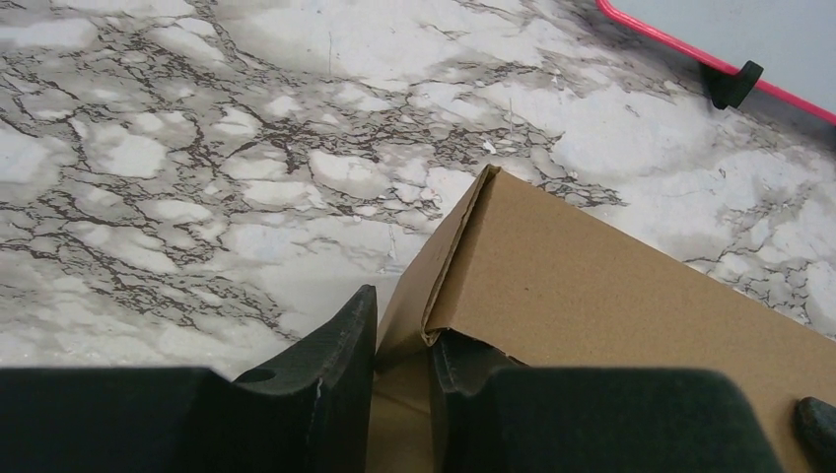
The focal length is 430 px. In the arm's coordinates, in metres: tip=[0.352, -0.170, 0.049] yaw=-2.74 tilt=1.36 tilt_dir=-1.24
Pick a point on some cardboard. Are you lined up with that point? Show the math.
Cardboard: at (526, 276)
Where the gripper would land if lowered vertically: (401, 295)
Offset right in the image ~ 0.013 m
Offset up in the image ~ -0.014 m, after correcting for the viewing angle (in raw pixels, the point is above the landing spot)
Image right, in the arm's axes = (cos(yaw), sin(yaw)) = (cos(-2.74), sin(-2.74)) = (-0.920, -0.391)
Image up, in the arm's axes = (-sin(yaw), cos(yaw)) = (0.391, -0.920)
Move = offset right * image right + offset up * image up = 0.013 * (-0.920, -0.391) + (-0.014) * (0.391, -0.920) = (-0.017, 0.008) m
Goal = tip + move = (0.352, -0.170) + (-0.017, 0.008) = (0.335, -0.162) m
Distance to move = sqrt((-0.017)**2 + 0.008**2) = 0.019 m
Lined up (within 0.02 m)? 0.019 < 0.02, so yes
